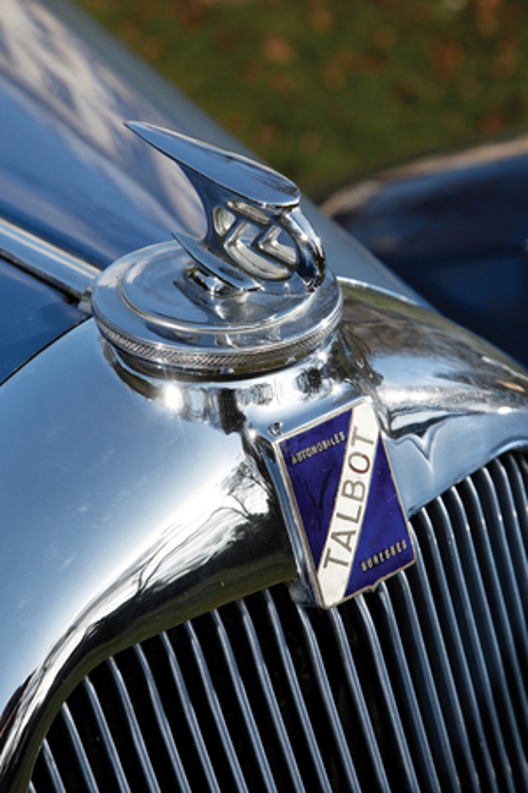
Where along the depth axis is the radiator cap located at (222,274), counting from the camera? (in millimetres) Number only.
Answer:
501
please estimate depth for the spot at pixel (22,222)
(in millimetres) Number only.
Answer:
580
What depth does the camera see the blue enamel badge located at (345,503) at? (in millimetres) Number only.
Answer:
505
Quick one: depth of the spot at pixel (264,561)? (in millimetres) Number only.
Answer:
492
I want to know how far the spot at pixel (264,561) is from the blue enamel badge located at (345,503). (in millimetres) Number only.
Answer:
37
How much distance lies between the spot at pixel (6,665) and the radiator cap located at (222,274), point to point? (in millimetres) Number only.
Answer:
154
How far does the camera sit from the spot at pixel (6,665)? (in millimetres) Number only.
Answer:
464
